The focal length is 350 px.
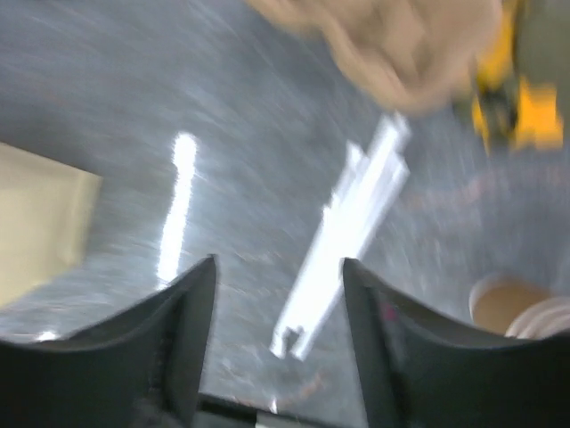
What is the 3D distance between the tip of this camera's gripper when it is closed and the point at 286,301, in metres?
0.241

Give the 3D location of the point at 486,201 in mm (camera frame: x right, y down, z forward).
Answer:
(201, -14, 342)

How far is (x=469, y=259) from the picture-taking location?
0.355 meters

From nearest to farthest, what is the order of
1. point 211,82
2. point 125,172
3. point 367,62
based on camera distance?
point 367,62, point 211,82, point 125,172

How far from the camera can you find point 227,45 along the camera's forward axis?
33.0 cm

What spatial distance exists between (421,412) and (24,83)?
0.441 metres

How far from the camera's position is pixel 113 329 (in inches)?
2.96

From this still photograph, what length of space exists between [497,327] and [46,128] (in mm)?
481

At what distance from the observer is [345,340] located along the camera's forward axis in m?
0.383

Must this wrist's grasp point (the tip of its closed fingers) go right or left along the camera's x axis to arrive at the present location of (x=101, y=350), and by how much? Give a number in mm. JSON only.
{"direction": "left", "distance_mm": 27}

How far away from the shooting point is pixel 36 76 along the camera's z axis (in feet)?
1.143

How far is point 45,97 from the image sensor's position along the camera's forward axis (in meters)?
0.352

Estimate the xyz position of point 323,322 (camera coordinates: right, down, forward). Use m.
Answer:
(0.044, 0.117, 0.379)

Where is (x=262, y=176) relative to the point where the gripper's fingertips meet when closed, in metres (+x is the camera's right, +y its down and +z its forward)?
(-0.019, -0.059, 0.204)

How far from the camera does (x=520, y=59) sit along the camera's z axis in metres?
0.289

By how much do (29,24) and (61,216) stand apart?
0.190m

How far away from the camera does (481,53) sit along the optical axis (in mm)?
248

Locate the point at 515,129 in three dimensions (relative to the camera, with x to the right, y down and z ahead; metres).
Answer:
(0.201, -0.074, 0.299)

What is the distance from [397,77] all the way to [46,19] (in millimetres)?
338

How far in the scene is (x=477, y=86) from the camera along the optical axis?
0.995ft

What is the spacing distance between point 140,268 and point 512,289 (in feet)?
1.254

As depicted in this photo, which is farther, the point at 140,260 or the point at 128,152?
the point at 140,260

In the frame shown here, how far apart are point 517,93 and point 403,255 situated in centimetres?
17.6

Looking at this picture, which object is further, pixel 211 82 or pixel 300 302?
pixel 300 302

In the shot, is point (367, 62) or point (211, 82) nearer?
point (367, 62)

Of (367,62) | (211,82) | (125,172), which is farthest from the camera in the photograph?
(125,172)

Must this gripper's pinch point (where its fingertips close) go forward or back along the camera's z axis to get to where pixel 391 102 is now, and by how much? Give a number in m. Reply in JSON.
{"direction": "forward", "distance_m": 0.115}
